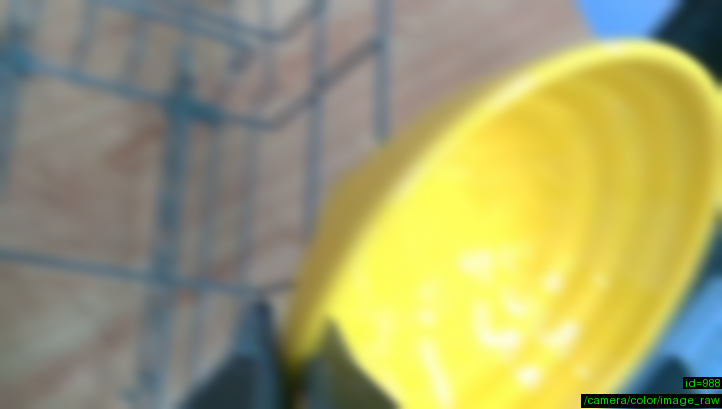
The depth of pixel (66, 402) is 35.0 centimetres.
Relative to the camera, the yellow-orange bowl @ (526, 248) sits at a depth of 18.8 centimetres.
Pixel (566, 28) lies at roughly 72.1 centimetres from the camera.
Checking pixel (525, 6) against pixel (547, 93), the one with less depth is pixel (547, 93).
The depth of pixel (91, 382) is 36.1 centimetres.
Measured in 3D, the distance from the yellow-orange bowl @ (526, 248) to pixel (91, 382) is 28.0 centimetres.
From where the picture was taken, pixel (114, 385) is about 36.8 centimetres away.
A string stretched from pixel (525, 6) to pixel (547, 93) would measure 58.7 centimetres.
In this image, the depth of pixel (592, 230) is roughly 18.5 centimetres.
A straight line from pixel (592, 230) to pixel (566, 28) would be 58.9 centimetres long.
